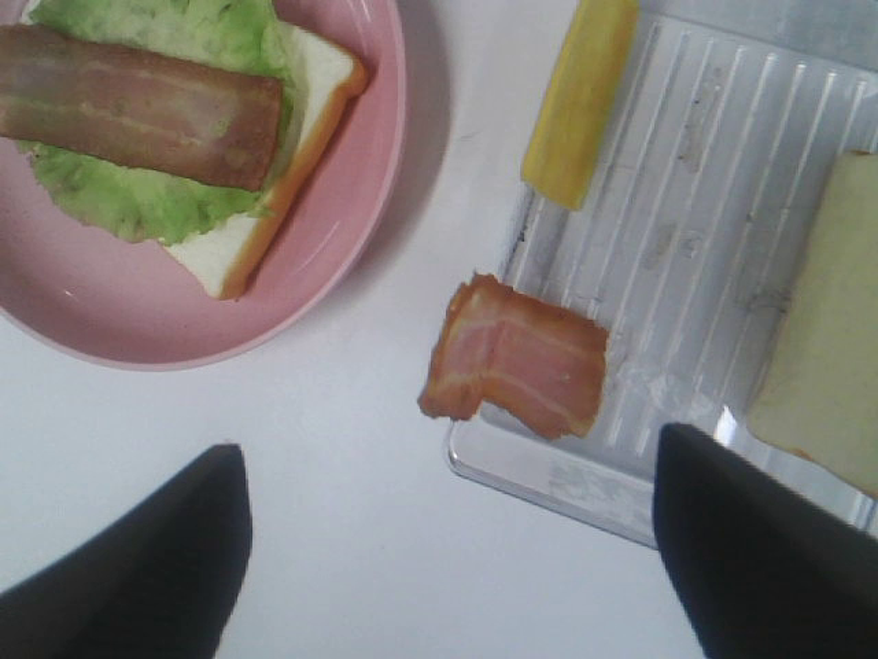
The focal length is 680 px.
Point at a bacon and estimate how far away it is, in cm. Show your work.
Location: (126, 106)
Edge pixels: (121, 163), (146, 50)
Size in the image = √((146 − 121)² + (163 − 50)²) = 116 px
True size ≈ 4.3 cm
Distance = focal length × true size ÷ size in the image = 680 × 4.3 ÷ 116 = 25.2 cm
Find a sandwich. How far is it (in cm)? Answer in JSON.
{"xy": [214, 216], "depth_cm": 26.1}
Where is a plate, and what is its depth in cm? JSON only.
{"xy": [114, 302], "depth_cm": 28.9}
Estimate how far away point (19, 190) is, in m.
0.296
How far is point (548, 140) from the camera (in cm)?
21.3
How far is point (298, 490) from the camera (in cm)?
29.4
